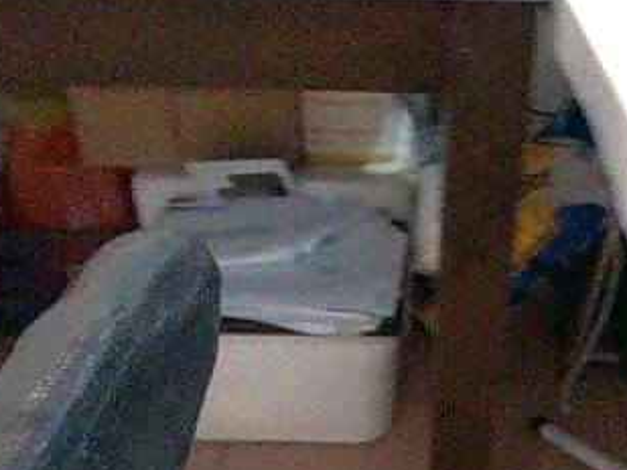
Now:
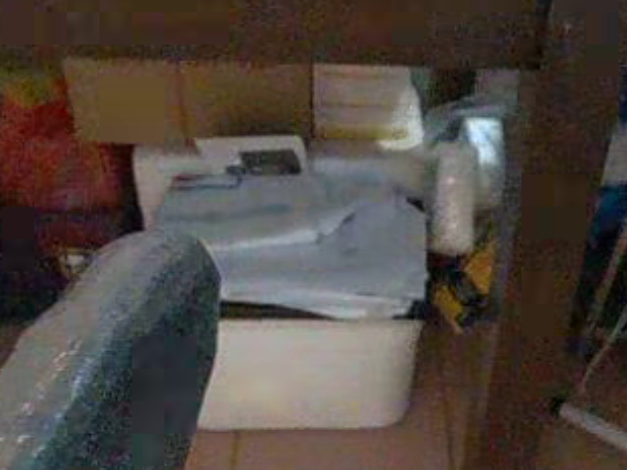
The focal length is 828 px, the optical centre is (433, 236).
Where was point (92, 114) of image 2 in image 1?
[94, 139]
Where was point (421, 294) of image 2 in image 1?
[390, 311]
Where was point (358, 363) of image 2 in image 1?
[334, 378]
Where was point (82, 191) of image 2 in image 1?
[87, 212]
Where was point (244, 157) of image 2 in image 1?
[233, 179]
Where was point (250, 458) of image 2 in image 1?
[234, 469]
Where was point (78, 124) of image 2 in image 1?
[81, 149]
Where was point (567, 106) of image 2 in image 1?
[476, 127]
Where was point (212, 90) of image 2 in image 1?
[205, 117]
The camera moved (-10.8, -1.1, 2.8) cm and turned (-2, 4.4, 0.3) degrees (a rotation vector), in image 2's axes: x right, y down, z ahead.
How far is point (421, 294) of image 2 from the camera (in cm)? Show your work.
In image 1: (390, 311)
Lens distortion: small
Corrected for the turn = (390, 311) rotated by (2, -4.4, -0.3) degrees = (326, 283)
Shift in x = 326 - 421 = -95 px
Pixels from centre = 326 - 433 = -107 px
Depth = (focal length × move right - pixels from centre × move ahead) / shift = (828 × (-10.8) - (-107) × 2.8) / (-95) = (-8942.4 - (-299.6)) / (-95) = -8642.8 / (-95) = 91.0 cm
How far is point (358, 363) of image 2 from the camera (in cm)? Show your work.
In image 1: (334, 378)
Lens distortion: small
Corrected for the turn = (334, 378) rotated by (2, -4.4, -0.3) degrees = (270, 351)
Shift in x = 270 - 358 = -88 px
Pixels from centre = 270 - 433 = -163 px
Depth = (focal length × move right - pixels from centre × move ahead) / shift = (828 × (-10.8) - (-163) × 2.8) / (-88) = (-8942.4 - (-456.4)) / (-88) = -8486 / (-88) = 96.4 cm
